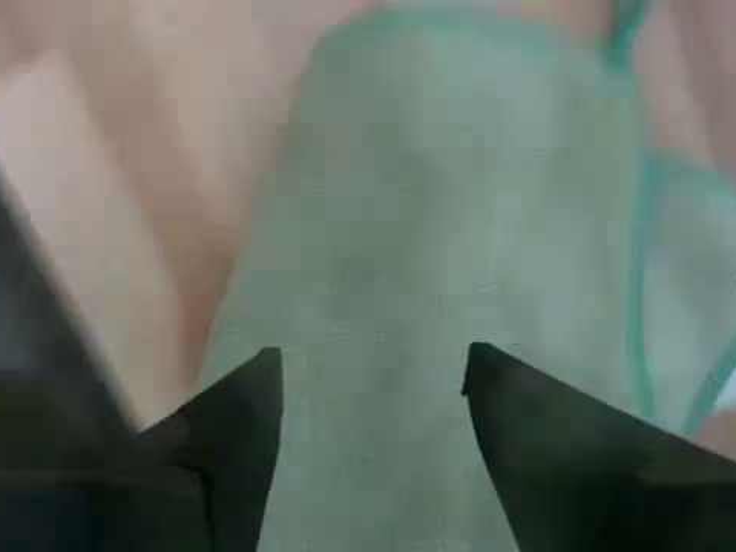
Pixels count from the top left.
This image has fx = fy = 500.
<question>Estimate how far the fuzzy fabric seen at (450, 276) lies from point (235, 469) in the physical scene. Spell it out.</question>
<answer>twelve centimetres</answer>
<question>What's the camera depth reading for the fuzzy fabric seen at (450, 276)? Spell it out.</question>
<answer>seventeen centimetres</answer>
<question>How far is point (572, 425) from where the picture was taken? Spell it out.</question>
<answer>seven centimetres</answer>
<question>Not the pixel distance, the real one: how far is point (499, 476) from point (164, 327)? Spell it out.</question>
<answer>eleven centimetres</answer>
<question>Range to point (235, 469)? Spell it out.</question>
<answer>seven centimetres</answer>
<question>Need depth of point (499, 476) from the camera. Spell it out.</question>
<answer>nine centimetres</answer>
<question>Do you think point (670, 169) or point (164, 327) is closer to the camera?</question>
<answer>point (164, 327)</answer>
